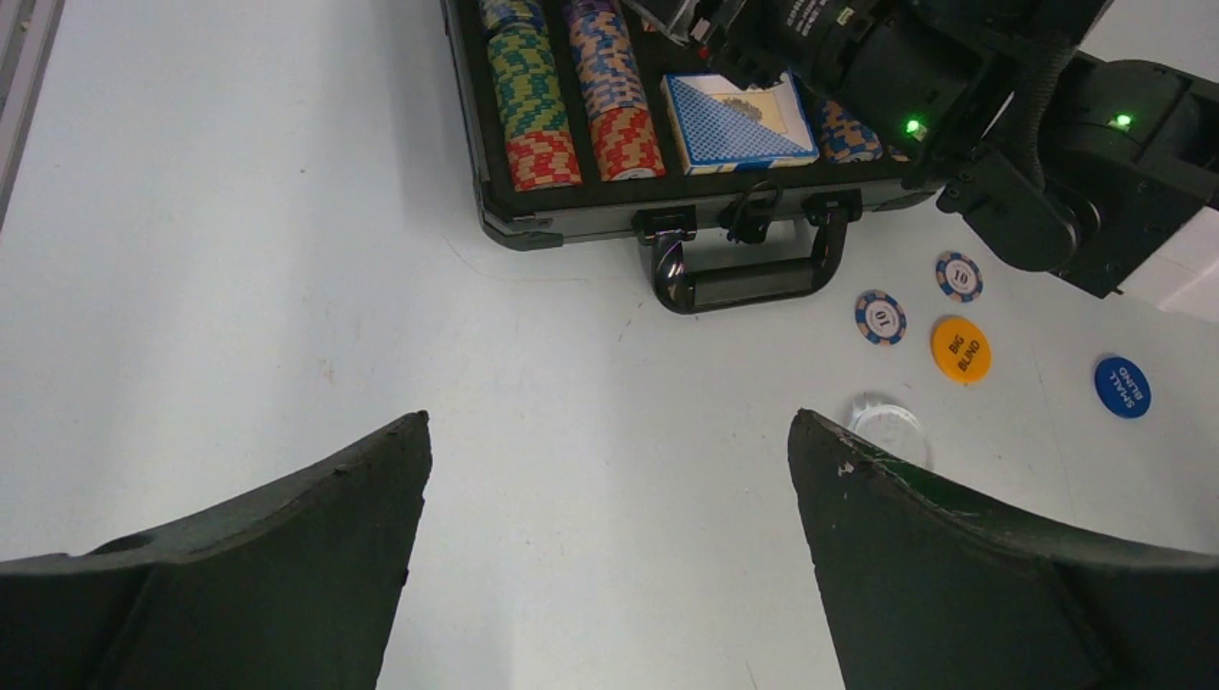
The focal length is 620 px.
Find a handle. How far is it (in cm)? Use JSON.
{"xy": [692, 291], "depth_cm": 39.0}
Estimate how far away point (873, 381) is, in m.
0.430
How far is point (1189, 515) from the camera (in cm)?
46.4
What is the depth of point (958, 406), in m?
0.441
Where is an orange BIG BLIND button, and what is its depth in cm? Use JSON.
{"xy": [958, 338], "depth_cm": 45.6}
